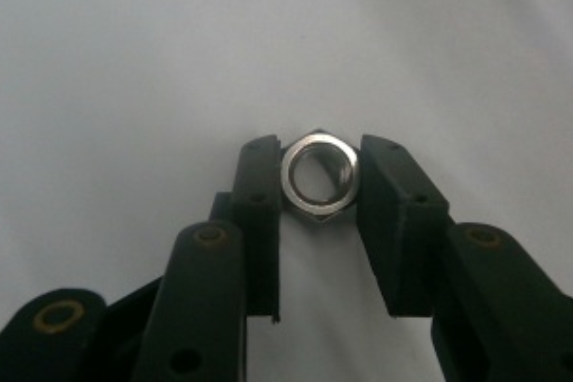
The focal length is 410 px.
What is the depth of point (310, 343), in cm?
10.7
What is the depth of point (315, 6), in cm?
12.3
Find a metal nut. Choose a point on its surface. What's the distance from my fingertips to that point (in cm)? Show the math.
Where the fingertips would meet: pixel (314, 177), depth ≈ 11.2 cm
Metal nut: pixel (319, 147), depth ≈ 9.3 cm
Forward = object depth - fingertip depth = 9.3 - 11.2 = -1.9 cm
Right of the fingertips ≈ 0.0 cm
Down from the fingertips ≈ -0.8 cm
Distance = √(forward² + right² + down²) = √((-1.9)² + 0.0² + (-0.8)²) = 2.1 cm
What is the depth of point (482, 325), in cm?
5.7
